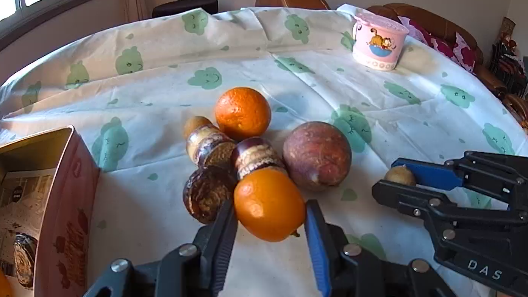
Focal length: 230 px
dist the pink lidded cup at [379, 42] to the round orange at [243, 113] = 28.6 centimeters
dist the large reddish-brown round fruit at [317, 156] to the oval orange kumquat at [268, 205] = 5.1 centimeters
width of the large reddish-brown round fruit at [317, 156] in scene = 4.5 centimeters
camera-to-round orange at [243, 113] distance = 17.5 centimeters
